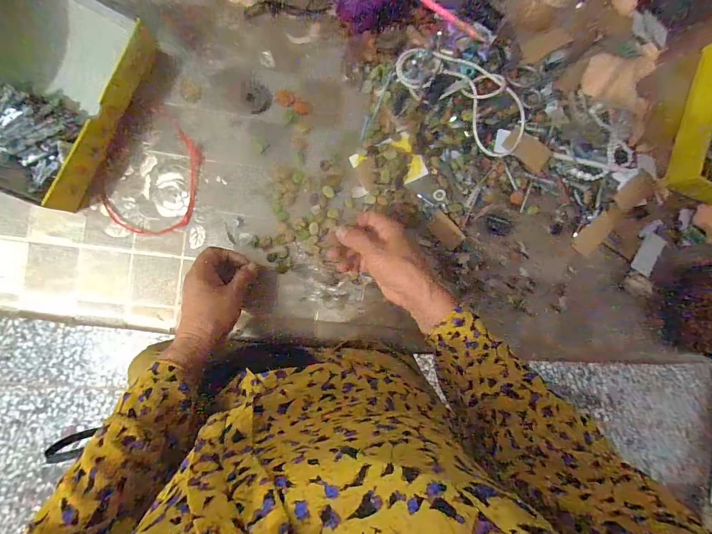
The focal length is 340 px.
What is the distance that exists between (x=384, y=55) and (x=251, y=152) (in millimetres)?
207

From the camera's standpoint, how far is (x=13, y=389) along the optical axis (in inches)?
40.48

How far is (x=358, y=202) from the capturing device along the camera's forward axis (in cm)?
44.3

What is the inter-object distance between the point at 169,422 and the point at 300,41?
1.458 ft

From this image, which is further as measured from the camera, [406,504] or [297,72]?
[297,72]

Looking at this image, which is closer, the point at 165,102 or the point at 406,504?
the point at 406,504

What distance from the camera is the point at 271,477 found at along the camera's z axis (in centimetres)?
20.2

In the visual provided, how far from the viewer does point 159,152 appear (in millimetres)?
413

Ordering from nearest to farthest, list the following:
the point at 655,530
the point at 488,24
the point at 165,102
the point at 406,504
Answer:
1. the point at 406,504
2. the point at 655,530
3. the point at 165,102
4. the point at 488,24

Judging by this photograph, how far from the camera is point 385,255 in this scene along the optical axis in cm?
34.4

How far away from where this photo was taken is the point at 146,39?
38.3 cm

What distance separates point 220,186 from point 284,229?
0.09 meters

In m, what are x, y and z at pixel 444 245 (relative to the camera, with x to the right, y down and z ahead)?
(0.115, -0.029, 0.451)

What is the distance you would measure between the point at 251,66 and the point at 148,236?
0.794ft

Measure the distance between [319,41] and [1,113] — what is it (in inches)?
13.80

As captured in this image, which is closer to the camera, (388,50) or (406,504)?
(406,504)

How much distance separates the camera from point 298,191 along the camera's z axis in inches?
16.92

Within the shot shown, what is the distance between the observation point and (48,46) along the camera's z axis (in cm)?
38.2

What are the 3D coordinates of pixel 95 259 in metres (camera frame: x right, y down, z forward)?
(-0.305, -0.009, 0.404)

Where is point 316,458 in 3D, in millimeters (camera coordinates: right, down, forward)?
(-24, 115, 206)

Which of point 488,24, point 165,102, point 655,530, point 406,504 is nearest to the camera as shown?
point 406,504

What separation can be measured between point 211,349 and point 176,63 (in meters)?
0.34

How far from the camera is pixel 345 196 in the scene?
44.1 centimetres
